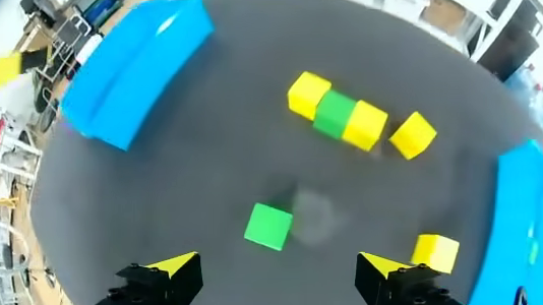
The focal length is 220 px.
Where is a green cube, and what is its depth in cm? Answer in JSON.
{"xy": [269, 224], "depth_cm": 15.8}
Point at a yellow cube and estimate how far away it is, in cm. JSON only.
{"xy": [414, 136], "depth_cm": 16.6}
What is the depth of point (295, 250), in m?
0.181
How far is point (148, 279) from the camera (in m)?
0.062
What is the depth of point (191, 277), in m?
0.091
